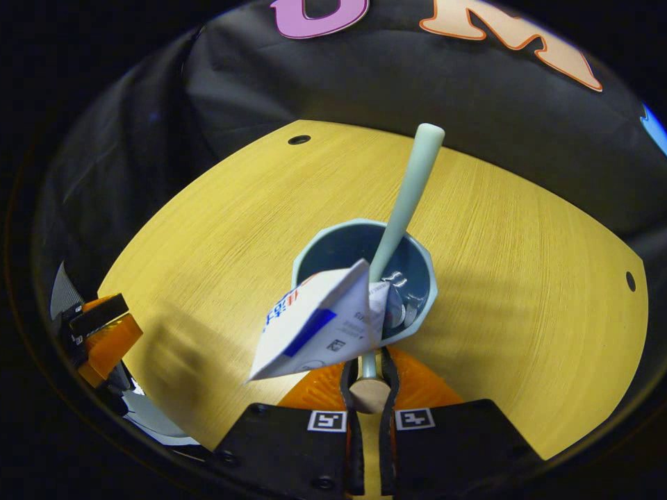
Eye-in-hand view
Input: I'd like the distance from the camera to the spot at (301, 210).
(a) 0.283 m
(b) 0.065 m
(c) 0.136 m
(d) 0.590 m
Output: a
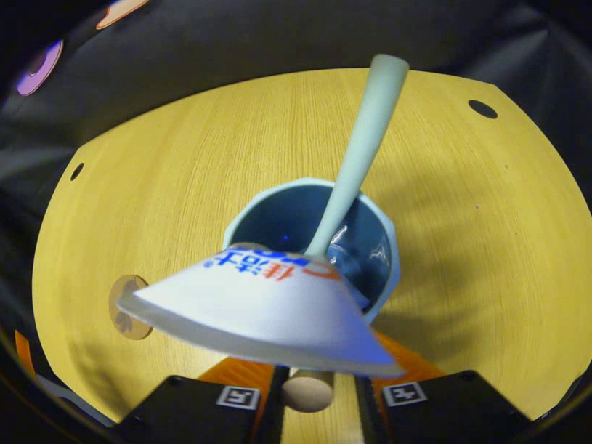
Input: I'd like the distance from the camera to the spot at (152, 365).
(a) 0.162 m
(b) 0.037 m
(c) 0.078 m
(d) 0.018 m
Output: a
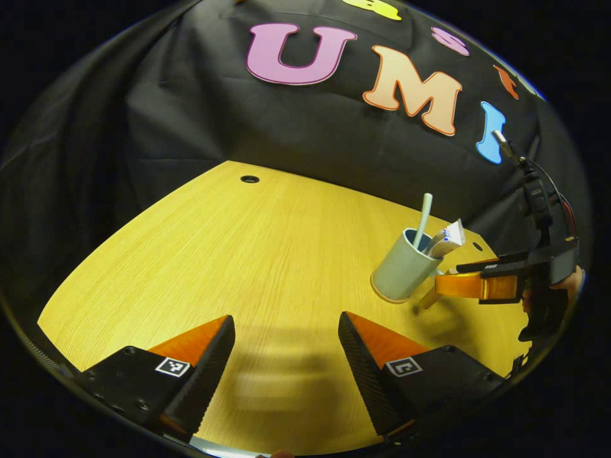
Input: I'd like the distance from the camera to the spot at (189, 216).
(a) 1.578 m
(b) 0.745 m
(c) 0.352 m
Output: c
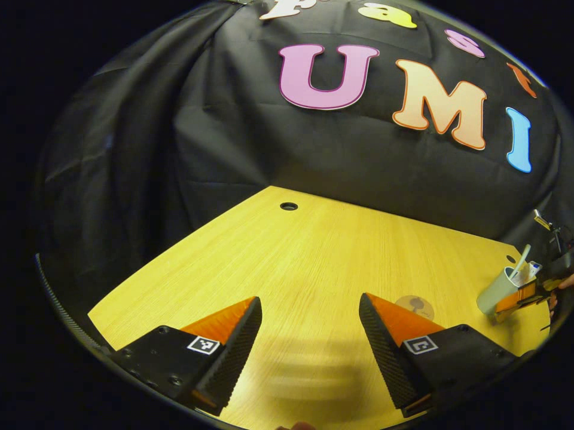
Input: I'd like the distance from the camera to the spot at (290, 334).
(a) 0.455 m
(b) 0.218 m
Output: b
